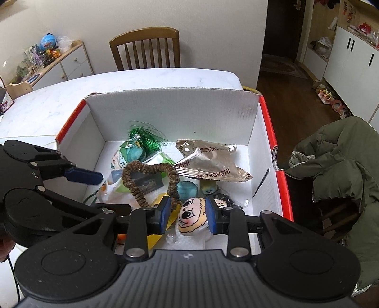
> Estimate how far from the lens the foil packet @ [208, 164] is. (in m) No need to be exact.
Along the camera's viewing axis, the foil packet @ [208, 164] is 0.21 metres out.
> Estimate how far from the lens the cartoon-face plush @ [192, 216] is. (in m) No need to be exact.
Along the camera's viewing axis, the cartoon-face plush @ [192, 216] is 0.18 metres out.
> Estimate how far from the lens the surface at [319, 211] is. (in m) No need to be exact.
Along the camera's viewing axis, the surface at [319, 211] is 0.50 metres out.
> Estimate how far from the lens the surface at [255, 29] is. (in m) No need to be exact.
Along the camera's viewing axis, the surface at [255, 29] is 0.86 metres out.
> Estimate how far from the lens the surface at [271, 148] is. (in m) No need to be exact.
Along the camera's viewing axis, the surface at [271, 148] is 0.17 metres out.
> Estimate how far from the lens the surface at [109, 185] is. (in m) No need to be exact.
Along the camera's viewing axis, the surface at [109, 185] is 0.22 metres out.
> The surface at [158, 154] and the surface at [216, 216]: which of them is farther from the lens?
Measured from the camera, the farther of the surface at [158, 154] and the surface at [216, 216] is the surface at [158, 154].
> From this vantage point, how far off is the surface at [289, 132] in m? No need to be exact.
The estimated depth of the surface at [289, 132] from the camera is 1.33 metres.
